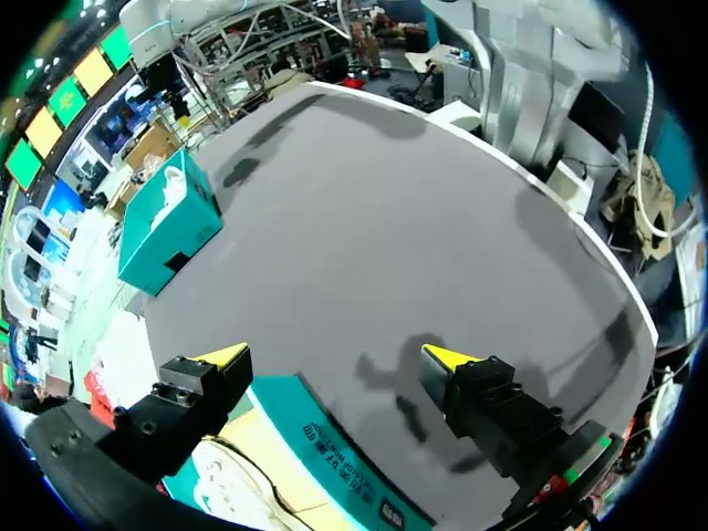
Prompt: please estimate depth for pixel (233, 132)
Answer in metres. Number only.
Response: 0.796

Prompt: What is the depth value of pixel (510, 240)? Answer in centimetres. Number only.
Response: 34.4

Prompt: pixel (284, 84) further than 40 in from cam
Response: yes

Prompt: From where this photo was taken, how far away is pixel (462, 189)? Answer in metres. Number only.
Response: 0.412

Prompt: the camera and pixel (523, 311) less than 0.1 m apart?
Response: no

